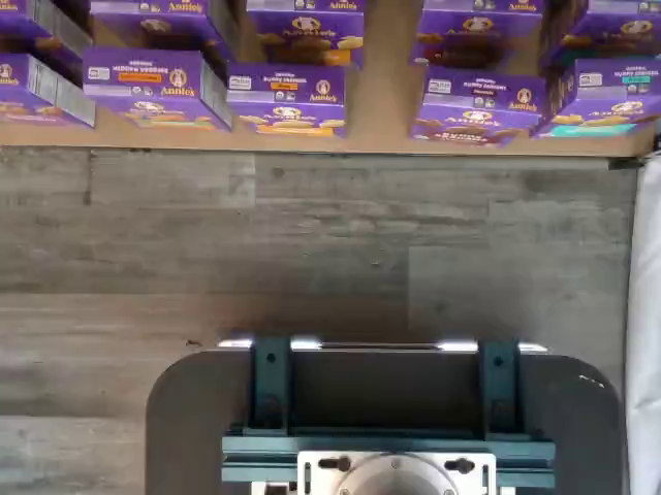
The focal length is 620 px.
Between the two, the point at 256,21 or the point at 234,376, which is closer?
the point at 234,376

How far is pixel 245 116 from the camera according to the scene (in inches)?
31.24

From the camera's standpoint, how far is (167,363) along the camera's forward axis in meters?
1.003

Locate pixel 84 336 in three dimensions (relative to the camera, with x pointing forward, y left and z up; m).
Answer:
(1.007, 0.410, -0.125)

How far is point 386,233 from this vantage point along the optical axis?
3.239 feet

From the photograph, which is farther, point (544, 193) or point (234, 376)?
point (544, 193)

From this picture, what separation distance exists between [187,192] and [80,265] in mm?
210

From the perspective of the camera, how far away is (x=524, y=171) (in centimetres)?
97.7

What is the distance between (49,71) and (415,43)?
46.6 cm

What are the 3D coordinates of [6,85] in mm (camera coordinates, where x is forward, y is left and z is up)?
(735, 390, 204)

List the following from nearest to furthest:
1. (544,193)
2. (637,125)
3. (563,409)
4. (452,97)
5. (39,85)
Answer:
(563,409) → (452,97) → (39,85) → (637,125) → (544,193)

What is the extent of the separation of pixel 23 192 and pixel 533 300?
2.729ft

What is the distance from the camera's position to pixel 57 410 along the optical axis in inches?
39.77

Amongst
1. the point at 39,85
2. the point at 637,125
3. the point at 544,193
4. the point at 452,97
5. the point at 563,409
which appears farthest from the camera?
the point at 544,193

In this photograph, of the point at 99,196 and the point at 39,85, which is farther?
the point at 99,196

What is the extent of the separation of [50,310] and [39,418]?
0.174 metres

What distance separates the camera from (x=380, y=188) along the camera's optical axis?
0.986 metres

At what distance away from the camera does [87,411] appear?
1.008m

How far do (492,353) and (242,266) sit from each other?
0.485 metres

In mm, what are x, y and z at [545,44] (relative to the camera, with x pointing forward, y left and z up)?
(852, -281, 291)

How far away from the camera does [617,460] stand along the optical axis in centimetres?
64.9

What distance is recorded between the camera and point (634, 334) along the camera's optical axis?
0.960 metres

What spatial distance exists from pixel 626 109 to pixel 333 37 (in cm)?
36.8
